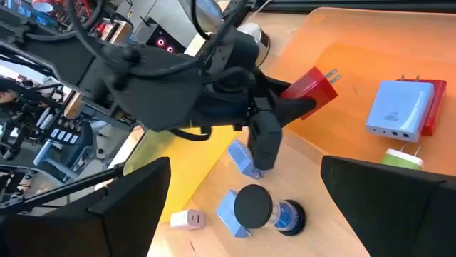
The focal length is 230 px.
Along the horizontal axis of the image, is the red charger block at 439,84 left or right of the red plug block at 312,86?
Right
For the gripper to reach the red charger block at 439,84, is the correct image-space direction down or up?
Up
